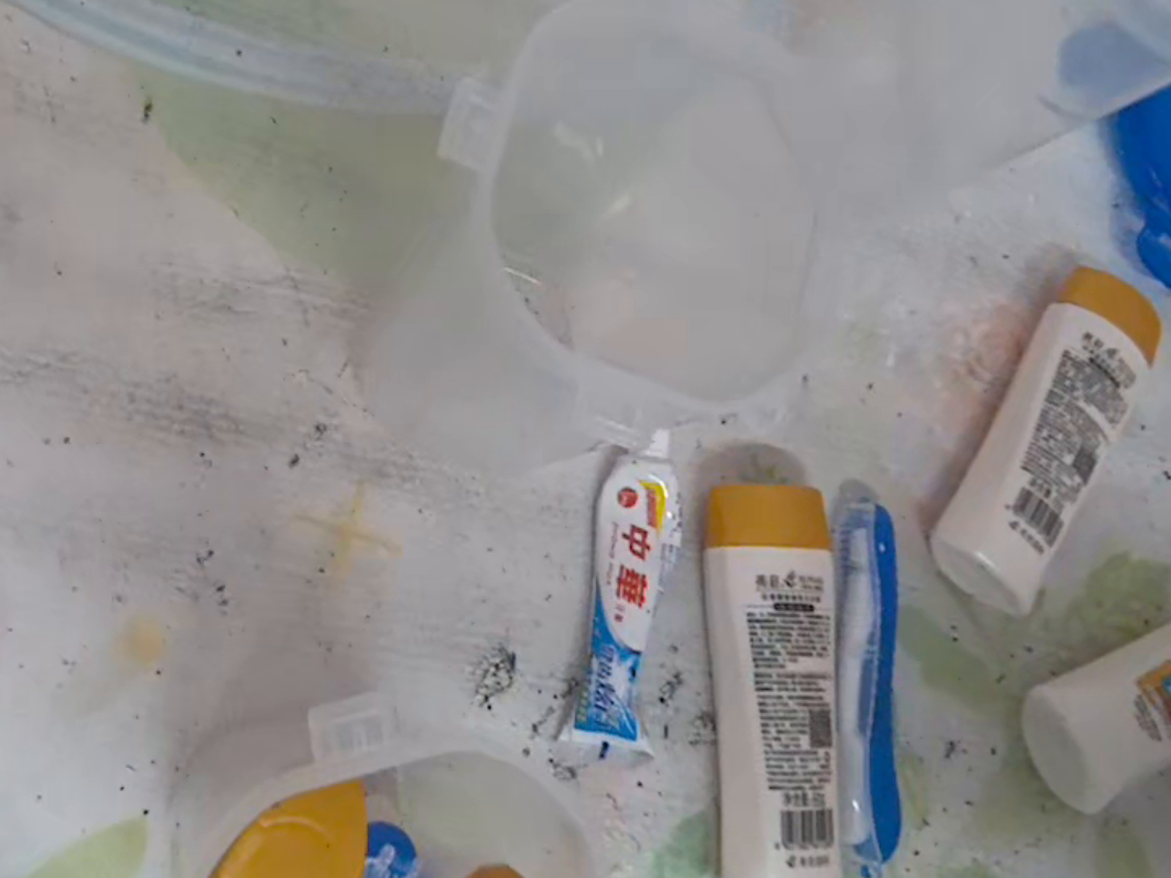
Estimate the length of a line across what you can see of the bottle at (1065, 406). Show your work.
Physical size: about 12.3 cm
Endpoints: (970, 596), (1127, 284)
Size in the image = sqrt((1127 - 970)^2 + (596 - 284)^2) = 349 px
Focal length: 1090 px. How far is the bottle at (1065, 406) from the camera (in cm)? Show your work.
Depth = focal length * physical size / size in the image = 1090 * 12.3 / 349 = 38.4 cm
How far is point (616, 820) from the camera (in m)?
0.33
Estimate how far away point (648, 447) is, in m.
0.34
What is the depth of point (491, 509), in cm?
33.3
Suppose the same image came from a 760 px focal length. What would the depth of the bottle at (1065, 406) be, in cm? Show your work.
Depth = focal length * physical size / size in the image = 760 * 12.3 / 349 = 26.8 cm
